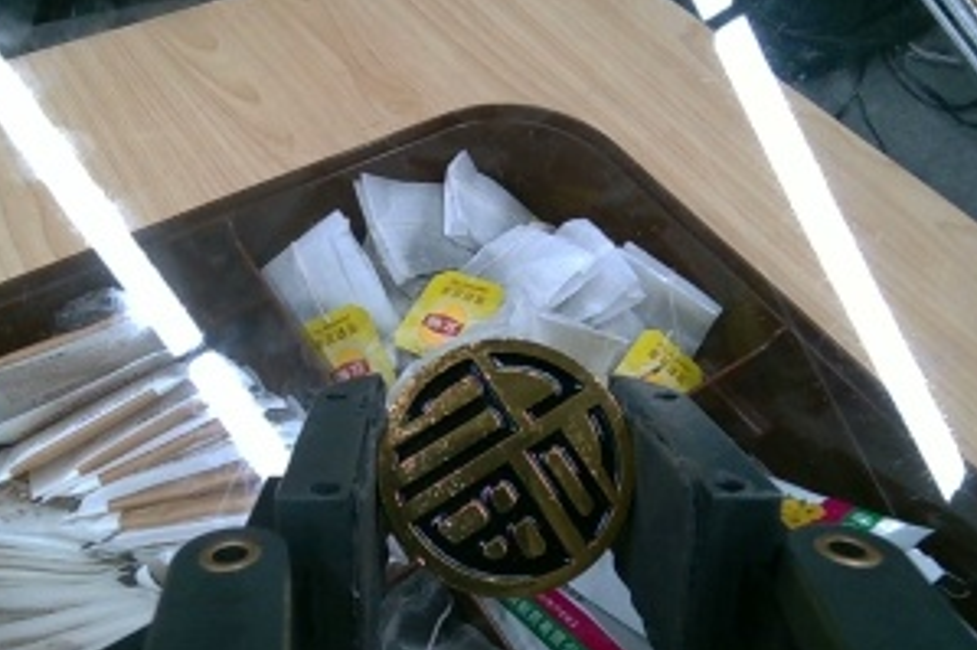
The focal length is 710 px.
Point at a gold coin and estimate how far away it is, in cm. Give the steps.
Pixel: (508, 485)
Endpoints: (506, 341), (506, 596)
Size in the image = 596 - 341 = 255 px
Physical size ≈ 3.4 cm
Depth = focal length · physical size / size in the image = 710 · 3.4 / 255 = 9.5 cm
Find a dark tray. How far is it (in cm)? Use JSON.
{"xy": [802, 406], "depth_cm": 21.9}
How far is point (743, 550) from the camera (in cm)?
7.2
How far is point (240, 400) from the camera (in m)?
0.214
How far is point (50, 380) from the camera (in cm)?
20.4
